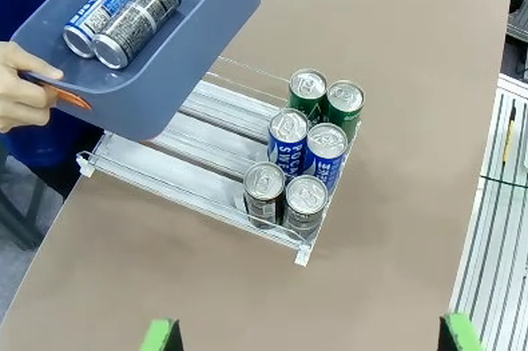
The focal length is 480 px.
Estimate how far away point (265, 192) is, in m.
0.584
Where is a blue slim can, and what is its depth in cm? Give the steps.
Pixel: (326, 139)
Endpoints: (306, 151), (344, 161)
Apparent size = √((344 - 306)² + (161 - 151)²) = 39 px
Physical size ≈ 5.2 cm
Distance = focal length × physical size / apparent size = 480 × 5.2 / 39 = 64.0 cm
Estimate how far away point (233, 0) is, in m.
0.517
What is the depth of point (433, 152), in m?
0.780
